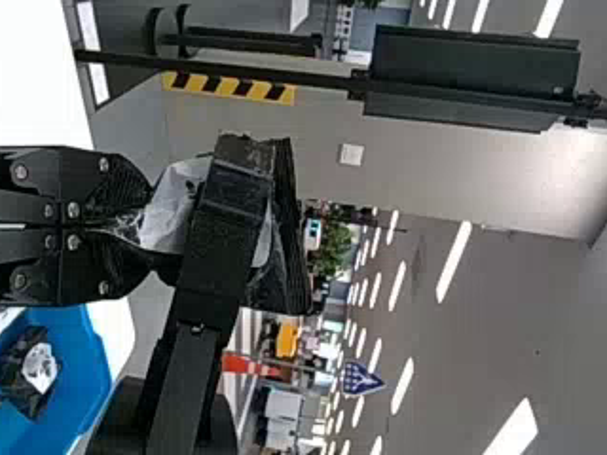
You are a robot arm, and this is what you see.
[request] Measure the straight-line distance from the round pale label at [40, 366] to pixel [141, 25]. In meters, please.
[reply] 2.03
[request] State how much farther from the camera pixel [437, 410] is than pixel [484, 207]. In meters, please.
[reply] 1.95
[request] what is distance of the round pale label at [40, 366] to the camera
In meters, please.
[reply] 0.49
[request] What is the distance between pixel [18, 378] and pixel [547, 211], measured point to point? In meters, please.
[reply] 2.70
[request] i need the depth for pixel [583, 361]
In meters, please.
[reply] 2.43
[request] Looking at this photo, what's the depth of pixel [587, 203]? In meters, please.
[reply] 2.43
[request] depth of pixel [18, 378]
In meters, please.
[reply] 0.46
